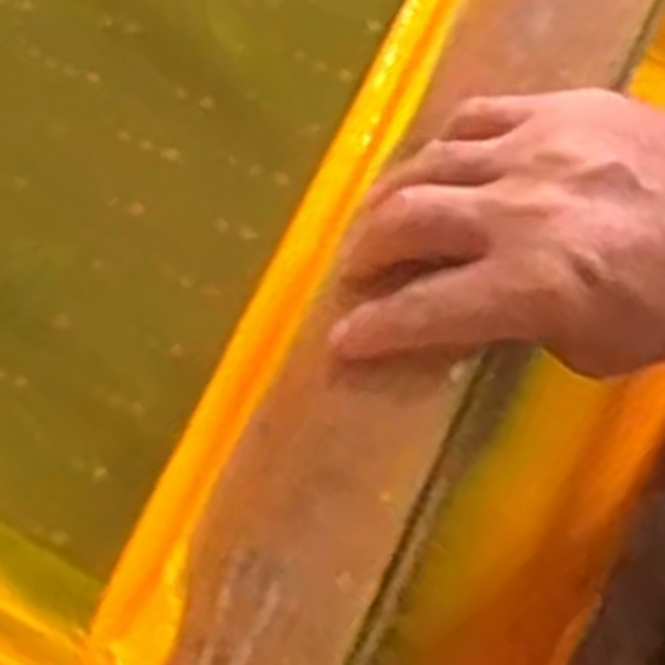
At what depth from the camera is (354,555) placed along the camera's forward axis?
43.2 centimetres

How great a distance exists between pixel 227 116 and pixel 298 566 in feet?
0.70

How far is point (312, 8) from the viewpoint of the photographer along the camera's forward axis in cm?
57.7

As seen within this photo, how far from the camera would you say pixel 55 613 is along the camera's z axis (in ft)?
1.65

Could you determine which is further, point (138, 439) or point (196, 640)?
point (138, 439)

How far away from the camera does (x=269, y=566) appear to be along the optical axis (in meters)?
0.45

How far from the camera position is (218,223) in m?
0.55

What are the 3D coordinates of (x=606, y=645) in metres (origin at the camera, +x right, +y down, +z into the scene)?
(0.099, 0.113, 0.477)

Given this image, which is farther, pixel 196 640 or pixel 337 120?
pixel 337 120

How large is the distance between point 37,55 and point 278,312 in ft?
0.55

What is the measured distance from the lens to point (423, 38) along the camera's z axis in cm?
56.2

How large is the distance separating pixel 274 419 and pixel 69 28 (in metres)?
0.21

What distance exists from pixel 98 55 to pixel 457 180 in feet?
0.66

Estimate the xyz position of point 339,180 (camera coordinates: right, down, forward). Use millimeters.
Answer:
(3, -65, 541)

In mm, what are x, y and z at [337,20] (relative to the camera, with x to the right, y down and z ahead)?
(3, -143, 577)

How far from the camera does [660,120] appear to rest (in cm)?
45.1

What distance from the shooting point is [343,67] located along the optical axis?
0.57 metres

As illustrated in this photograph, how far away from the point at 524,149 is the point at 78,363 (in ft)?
0.68

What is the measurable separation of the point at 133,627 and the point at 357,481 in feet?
0.35

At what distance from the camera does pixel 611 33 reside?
48.8cm

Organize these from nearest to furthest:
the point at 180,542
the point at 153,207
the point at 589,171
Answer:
the point at 589,171 < the point at 180,542 < the point at 153,207

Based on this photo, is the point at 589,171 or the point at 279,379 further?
the point at 279,379

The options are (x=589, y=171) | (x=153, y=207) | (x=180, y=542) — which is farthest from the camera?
(x=153, y=207)
